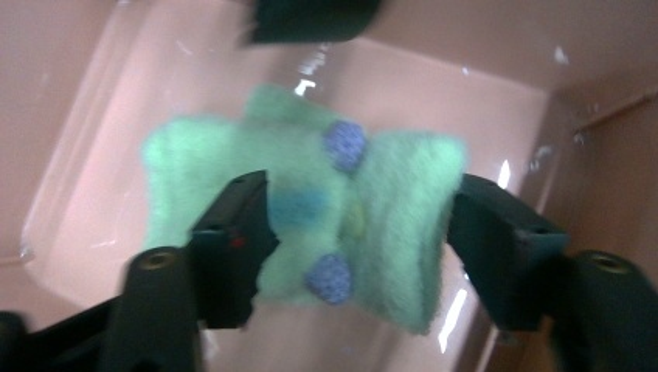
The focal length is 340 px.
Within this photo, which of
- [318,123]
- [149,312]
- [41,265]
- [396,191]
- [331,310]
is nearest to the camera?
[149,312]

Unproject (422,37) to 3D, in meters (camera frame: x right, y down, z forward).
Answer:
(0.040, -0.064, 0.145)

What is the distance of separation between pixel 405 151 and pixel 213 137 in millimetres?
63

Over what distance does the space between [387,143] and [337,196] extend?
0.076 feet

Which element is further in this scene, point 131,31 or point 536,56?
point 131,31

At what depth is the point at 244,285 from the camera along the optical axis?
0.239ft

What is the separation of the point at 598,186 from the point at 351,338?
118 millimetres

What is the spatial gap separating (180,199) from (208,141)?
21 millimetres

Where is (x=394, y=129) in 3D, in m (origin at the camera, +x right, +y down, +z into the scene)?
(0.030, -0.026, 0.152)

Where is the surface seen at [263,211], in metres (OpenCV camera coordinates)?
(-0.017, 0.006, 0.087)

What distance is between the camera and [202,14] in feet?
0.58

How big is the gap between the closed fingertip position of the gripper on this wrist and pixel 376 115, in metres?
0.06

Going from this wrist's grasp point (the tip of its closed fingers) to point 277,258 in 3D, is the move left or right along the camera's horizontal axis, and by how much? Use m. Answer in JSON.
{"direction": "left", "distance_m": 0.026}

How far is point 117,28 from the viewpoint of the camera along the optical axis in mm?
183

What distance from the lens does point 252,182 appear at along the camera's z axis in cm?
8.8

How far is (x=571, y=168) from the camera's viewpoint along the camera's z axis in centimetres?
13.9

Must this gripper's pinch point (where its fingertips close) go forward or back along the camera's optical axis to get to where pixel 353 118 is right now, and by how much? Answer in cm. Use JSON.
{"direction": "forward", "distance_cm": 4.3}

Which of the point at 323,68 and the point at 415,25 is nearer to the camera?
the point at 415,25

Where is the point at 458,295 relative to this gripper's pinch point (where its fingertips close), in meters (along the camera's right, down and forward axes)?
(0.045, 0.038, 0.027)

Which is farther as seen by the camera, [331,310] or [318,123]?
[331,310]

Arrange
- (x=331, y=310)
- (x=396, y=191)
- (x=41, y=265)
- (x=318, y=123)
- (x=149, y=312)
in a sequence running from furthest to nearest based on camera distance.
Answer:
(x=41, y=265)
(x=331, y=310)
(x=318, y=123)
(x=396, y=191)
(x=149, y=312)

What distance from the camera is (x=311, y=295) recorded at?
0.371ft

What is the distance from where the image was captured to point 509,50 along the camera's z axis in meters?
0.13

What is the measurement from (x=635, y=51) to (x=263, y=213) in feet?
0.41

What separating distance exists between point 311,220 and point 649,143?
0.12 m

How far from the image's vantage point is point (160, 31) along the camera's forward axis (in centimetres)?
17.9

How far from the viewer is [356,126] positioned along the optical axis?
0.11 m
